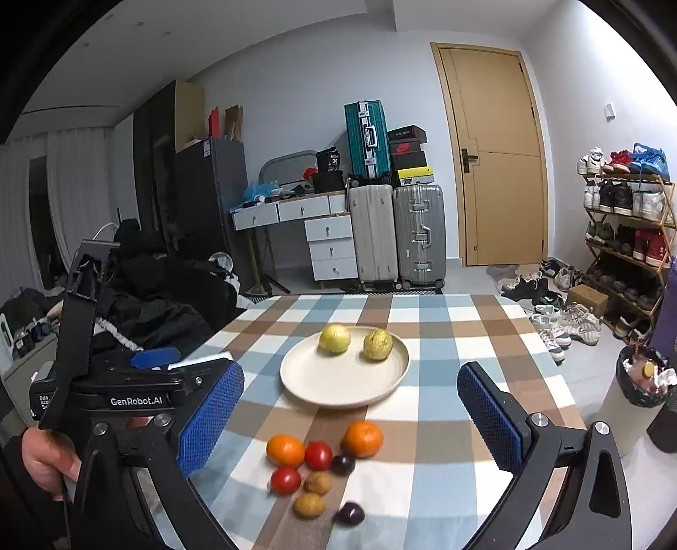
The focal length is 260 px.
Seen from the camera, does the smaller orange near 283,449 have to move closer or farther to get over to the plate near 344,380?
farther

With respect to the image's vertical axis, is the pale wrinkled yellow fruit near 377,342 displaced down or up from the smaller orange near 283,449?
up

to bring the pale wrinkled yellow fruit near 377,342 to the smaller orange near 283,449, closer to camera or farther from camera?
closer

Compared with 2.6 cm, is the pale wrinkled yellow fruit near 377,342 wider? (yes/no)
yes

